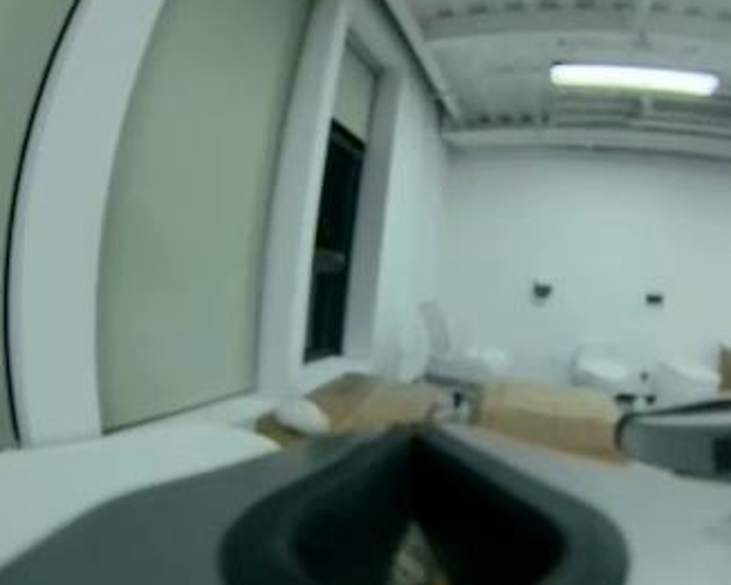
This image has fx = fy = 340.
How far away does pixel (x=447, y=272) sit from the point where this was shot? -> Around 3.44 m.
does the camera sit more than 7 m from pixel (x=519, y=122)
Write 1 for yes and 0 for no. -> 0
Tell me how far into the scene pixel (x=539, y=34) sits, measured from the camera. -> Pixel (x=539, y=34) sits about 1.57 m away.
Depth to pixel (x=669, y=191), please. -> Depth: 2.42 m.
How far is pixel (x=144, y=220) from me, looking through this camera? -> Estimated at 1.04 m.
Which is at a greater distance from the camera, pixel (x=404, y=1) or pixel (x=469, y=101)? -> That would be pixel (x=469, y=101).
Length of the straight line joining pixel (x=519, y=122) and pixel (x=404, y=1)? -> ~2.09 m
